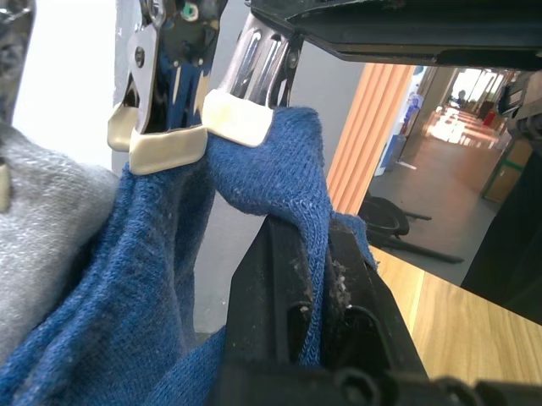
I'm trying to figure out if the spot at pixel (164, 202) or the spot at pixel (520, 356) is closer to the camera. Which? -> The spot at pixel (164, 202)
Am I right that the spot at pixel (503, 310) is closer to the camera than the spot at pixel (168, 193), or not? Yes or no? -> No
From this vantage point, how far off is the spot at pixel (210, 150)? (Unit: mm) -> 92 mm
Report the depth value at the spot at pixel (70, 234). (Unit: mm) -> 77 mm
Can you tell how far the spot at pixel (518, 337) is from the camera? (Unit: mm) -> 455 mm
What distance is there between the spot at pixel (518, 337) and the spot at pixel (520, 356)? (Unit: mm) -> 39 mm
